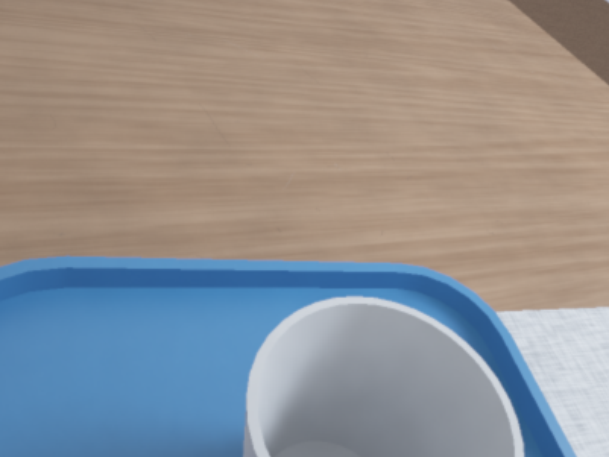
- Now determine: pixel (567, 53) or the cup at (375, 407), which is farther from the camera?
1: the cup at (375, 407)
2: pixel (567, 53)
- 2: pixel (567, 53)
- Between pixel (574, 240) and pixel (357, 398), which is at greater depth?
1: pixel (357, 398)
2: pixel (574, 240)
- 2: pixel (574, 240)
- Find the distance between the cup at (375, 407) and pixel (140, 25).
1: 0.365 m
2: 0.248 m
3: 0.169 m
- 1: 0.365 m
